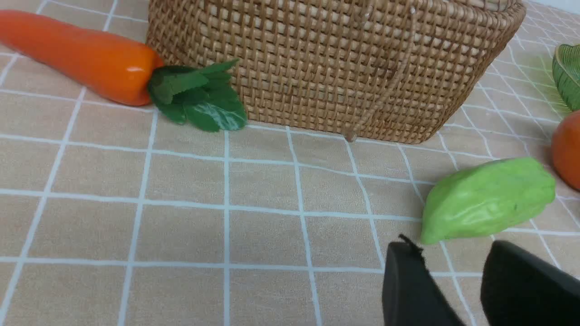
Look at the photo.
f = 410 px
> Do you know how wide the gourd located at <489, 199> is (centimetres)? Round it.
5 centimetres
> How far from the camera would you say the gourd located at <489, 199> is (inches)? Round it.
11 inches
